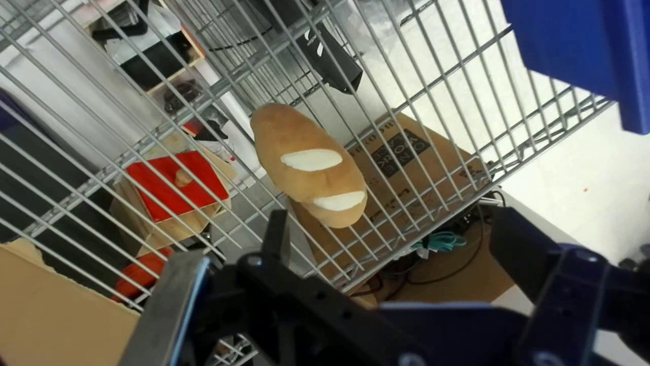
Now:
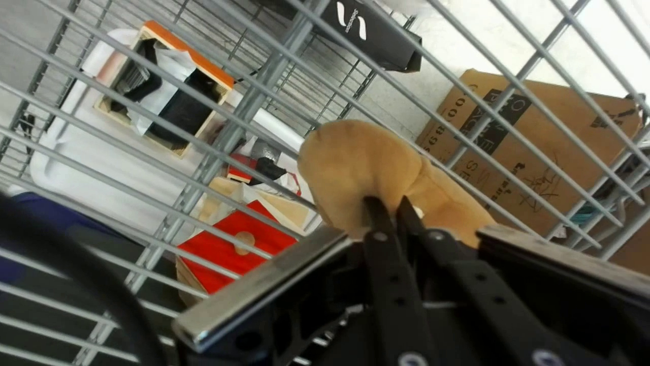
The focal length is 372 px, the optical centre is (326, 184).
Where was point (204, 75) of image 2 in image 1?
[185, 38]
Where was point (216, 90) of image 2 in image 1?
[189, 53]
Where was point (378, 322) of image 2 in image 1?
on the gripper
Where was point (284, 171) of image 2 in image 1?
[226, 136]
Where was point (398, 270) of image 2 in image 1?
on the gripper
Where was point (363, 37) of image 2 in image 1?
[319, 54]
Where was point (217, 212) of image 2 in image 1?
[161, 151]
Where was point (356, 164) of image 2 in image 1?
[294, 126]
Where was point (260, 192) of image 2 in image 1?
[201, 148]
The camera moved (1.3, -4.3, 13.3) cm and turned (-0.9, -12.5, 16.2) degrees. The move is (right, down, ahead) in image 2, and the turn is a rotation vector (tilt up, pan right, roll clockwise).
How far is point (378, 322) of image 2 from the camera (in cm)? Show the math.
Same point in image 1: it moves with the camera, so can't triangulate
Estimated depth: about 8.7 cm
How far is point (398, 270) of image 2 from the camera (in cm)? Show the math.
Same point in image 1: it moves with the camera, so can't triangulate
Estimated depth: about 10.5 cm
